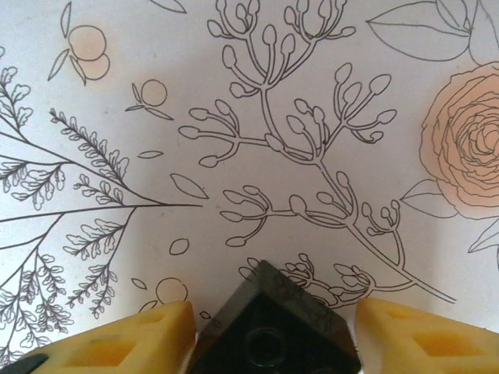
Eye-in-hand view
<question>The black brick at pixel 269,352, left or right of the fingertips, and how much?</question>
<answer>left 0.002 m</answer>
